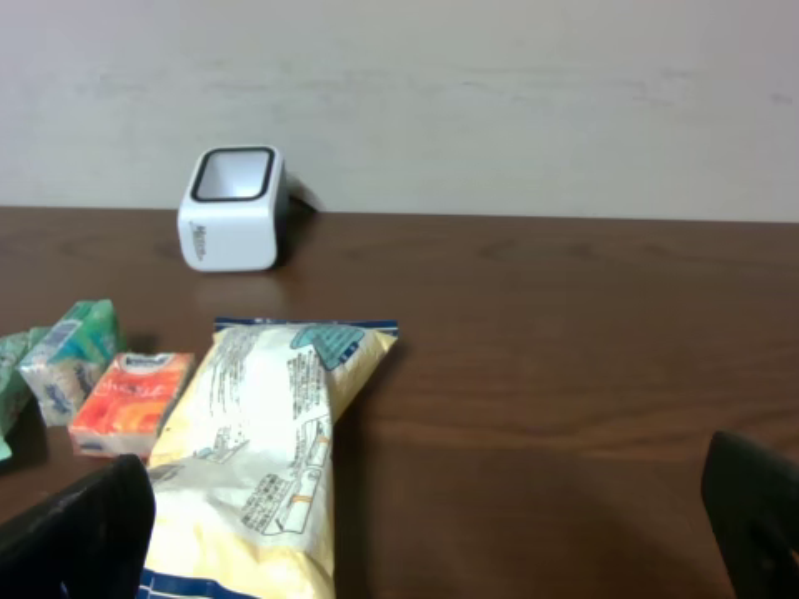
In what sideways direction, relative to this photo, does the chip bag seen at (240, 460) have to be moved to line up with the gripper? Right.
Measured from the teal packet seen at (65, 363), is the chip bag seen at (240, 460) up or down in the camera frame? Down.
Looking at this shot, is the teal packet seen at (65, 363) on the left side of the fingertips? Yes.
in this photo, which way does the orange packet seen at (114, 425) have to slide to end up at the chip bag seen at (240, 460): right or left? Right.
would the gripper's fingertips end up beyond the orange packet seen at (114, 425) after going 10in forward? Yes.
